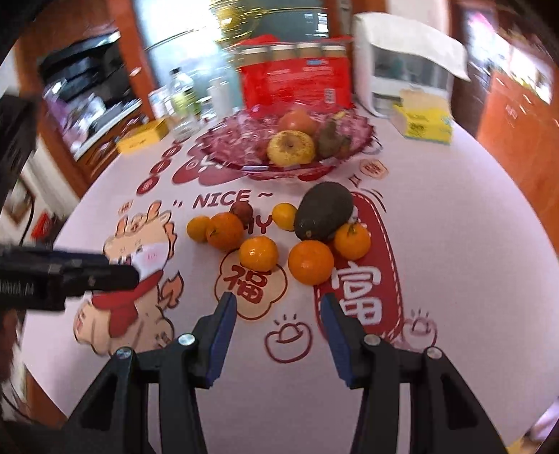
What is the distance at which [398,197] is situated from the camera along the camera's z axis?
28.8 centimetres

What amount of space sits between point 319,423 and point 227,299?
0.144 meters

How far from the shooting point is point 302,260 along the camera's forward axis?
0.204 metres

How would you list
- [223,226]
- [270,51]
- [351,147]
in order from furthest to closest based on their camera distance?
[270,51], [351,147], [223,226]

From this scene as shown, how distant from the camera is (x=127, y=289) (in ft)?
0.373

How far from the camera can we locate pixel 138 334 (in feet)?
0.643

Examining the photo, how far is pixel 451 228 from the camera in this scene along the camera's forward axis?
9.49 inches

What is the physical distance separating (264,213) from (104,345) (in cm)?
28.7

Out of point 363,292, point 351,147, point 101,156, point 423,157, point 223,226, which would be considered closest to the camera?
point 363,292

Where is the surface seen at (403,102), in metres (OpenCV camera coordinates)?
(0.292, -0.301, 0.399)

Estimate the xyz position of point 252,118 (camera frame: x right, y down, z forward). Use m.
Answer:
(-0.054, -0.222, 0.410)

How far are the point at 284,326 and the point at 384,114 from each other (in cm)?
55.2

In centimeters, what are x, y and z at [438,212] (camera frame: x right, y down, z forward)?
(23.3, -2.4, 26.2)

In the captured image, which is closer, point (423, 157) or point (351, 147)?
point (351, 147)

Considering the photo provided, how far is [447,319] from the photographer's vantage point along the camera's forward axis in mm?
167

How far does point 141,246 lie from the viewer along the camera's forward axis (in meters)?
0.287

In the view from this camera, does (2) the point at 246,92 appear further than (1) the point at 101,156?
No

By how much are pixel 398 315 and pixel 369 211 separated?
143 mm

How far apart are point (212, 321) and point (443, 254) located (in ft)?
0.882

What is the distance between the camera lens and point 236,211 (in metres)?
0.268

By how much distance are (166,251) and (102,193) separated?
1.207 ft

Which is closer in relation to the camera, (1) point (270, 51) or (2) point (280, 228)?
(2) point (280, 228)

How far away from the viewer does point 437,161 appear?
0.344 meters
